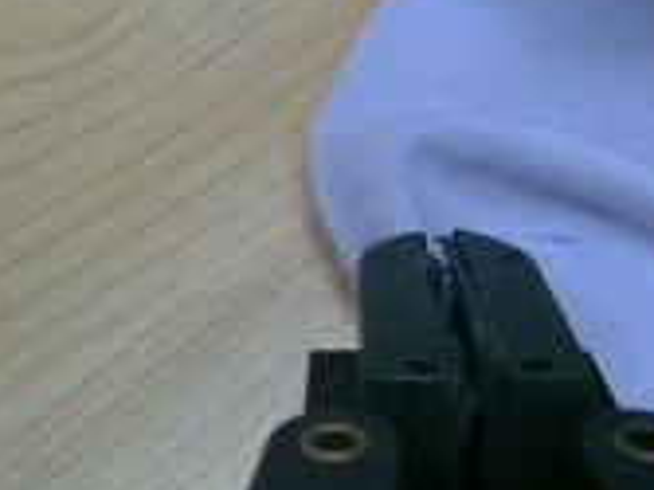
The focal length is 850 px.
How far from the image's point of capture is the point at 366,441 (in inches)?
2.74

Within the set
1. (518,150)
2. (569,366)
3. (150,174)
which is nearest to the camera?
(569,366)

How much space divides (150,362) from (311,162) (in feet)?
0.119

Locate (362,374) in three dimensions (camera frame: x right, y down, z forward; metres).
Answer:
(0.003, 0.012, 0.076)

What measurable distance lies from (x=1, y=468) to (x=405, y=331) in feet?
0.185

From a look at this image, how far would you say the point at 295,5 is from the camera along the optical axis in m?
0.141

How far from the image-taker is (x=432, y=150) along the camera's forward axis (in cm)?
10.4

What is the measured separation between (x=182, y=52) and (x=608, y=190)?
0.229 ft

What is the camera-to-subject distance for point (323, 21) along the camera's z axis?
13.9 centimetres

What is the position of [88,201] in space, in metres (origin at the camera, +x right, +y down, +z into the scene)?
(-0.034, -0.006, 0.122)

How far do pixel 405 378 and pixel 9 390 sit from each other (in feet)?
0.195

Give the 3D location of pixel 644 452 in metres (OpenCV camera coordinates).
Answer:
(0.025, 0.017, 0.067)

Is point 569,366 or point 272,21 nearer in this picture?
point 569,366

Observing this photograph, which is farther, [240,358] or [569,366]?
[240,358]

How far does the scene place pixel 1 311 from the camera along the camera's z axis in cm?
11.4

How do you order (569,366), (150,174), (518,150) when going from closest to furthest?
(569,366) < (518,150) < (150,174)

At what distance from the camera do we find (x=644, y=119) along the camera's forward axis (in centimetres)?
11.6

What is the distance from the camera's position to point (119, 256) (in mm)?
118

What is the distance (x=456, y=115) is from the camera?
0.107m

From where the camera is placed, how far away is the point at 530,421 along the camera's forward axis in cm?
7.2

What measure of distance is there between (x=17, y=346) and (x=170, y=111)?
42mm

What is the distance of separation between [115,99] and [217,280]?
0.035 metres

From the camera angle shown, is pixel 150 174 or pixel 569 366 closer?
pixel 569 366
